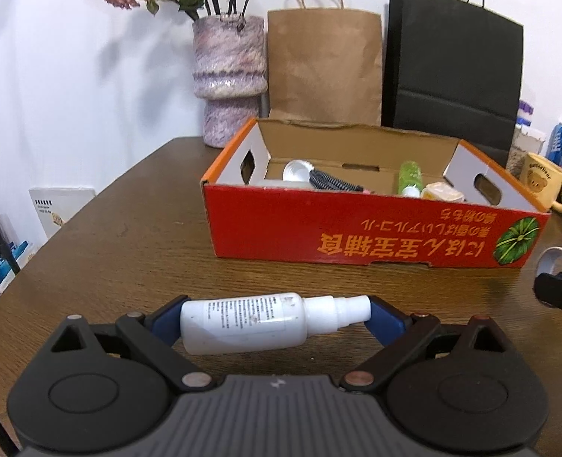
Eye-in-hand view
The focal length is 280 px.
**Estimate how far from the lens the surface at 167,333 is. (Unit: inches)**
4.2 in

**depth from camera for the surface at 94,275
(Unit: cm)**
21.0 cm

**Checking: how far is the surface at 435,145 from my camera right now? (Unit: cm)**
37.2 cm

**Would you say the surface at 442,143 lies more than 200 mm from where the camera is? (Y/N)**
Y

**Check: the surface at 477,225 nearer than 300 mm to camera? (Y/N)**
Y

